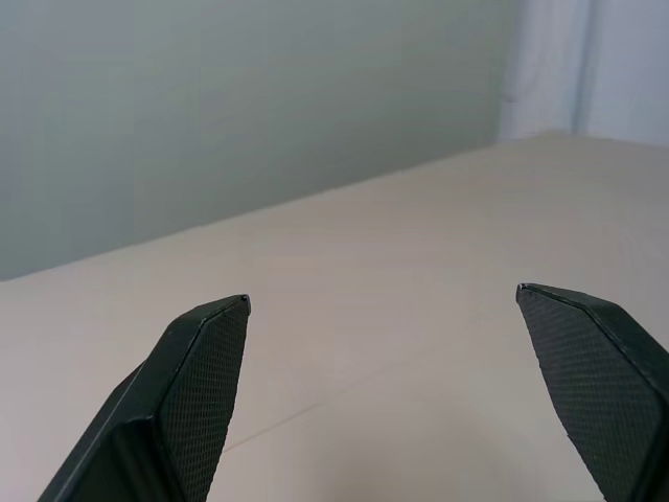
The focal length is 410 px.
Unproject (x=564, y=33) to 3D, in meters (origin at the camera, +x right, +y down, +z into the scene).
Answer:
(0.488, -0.467, 0.864)

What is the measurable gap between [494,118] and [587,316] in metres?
1.013

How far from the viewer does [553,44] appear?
0.889m

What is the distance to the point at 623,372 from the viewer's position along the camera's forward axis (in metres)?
0.065

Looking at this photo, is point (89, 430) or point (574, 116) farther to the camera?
point (574, 116)

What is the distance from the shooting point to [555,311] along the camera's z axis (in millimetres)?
87

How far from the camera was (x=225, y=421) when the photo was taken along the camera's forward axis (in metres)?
0.083

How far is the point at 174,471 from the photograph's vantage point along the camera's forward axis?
0.063 meters

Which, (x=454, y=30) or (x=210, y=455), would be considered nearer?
(x=210, y=455)

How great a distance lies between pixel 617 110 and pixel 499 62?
0.865 ft

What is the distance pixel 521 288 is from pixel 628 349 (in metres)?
0.038

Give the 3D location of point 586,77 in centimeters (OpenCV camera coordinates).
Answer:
(53.2, -37.1, 86.0)

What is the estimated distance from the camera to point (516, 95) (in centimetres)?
99.2

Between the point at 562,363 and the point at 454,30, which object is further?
the point at 454,30

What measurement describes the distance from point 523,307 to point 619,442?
0.040 metres

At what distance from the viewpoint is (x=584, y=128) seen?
2.932 ft

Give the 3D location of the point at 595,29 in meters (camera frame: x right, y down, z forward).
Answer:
(0.526, -0.453, 0.822)

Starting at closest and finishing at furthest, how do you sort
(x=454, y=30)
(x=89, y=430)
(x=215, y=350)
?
(x=89, y=430) → (x=215, y=350) → (x=454, y=30)

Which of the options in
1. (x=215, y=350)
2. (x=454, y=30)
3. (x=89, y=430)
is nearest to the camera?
(x=89, y=430)

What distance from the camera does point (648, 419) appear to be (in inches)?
2.37

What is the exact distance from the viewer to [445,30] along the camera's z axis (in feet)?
2.719

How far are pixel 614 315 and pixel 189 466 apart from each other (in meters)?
0.079

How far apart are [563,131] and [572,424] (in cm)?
102.4
